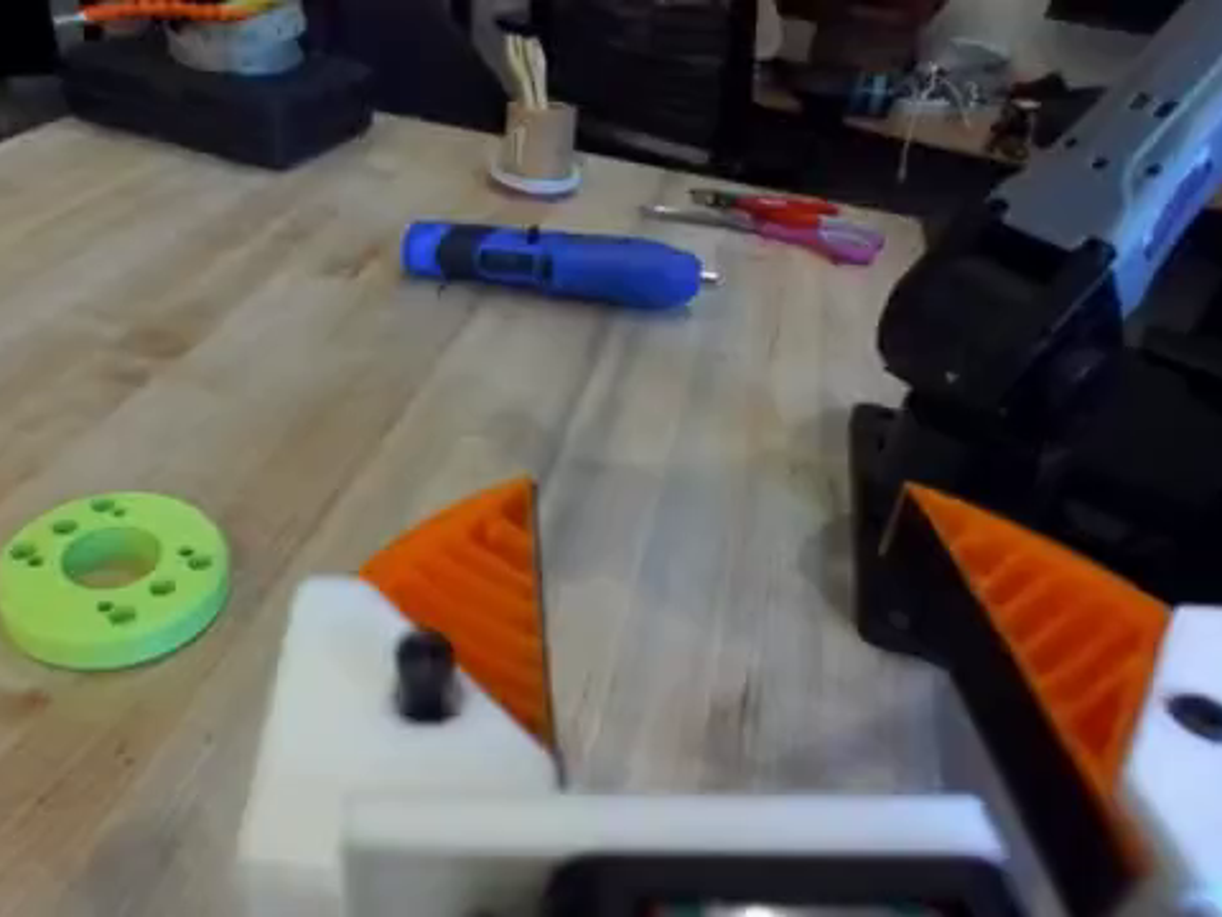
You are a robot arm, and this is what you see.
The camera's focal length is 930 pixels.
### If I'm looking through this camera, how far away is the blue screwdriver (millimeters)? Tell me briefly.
Depth: 630 mm.

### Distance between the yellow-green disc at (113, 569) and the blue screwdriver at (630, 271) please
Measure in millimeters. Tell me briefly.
Approximately 390 mm.

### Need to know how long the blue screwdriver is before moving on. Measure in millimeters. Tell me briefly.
Somewhere around 205 mm.

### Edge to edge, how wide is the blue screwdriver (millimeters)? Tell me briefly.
41 mm, roughly.

